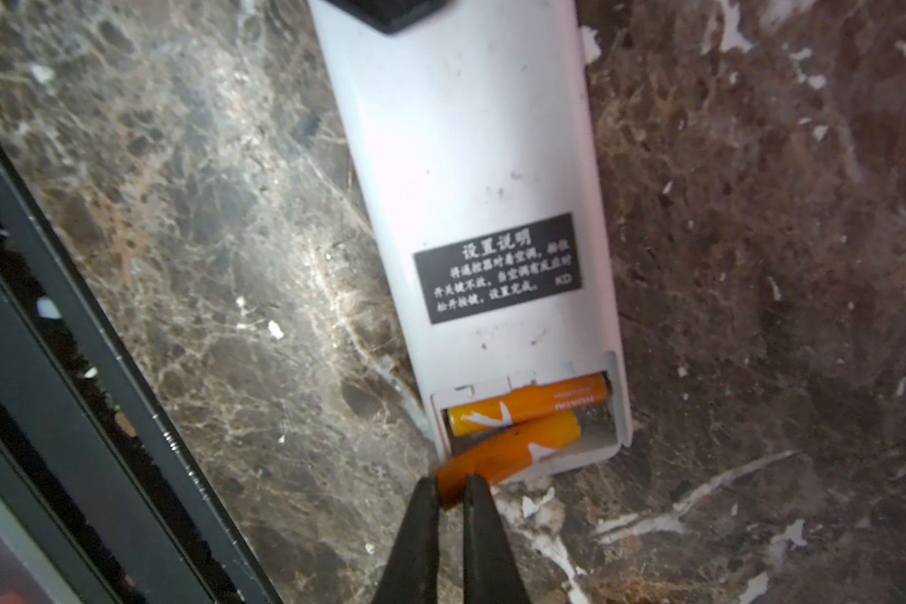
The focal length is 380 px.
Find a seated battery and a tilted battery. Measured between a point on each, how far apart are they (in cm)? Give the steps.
Seated battery: at (533, 401), depth ≈ 9.6 cm
Tilted battery: at (516, 445), depth ≈ 9.7 cm
Difference in the image plane ≈ 1.1 cm
Depth difference = 9.7 - 9.6 = 0.1 cm
Total distance = √(difference in the image plane² + depth difference²) = √(1.1² + 0.1²) = 1.1 cm
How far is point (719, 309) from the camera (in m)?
0.113
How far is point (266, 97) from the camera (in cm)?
9.4
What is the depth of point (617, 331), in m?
0.094
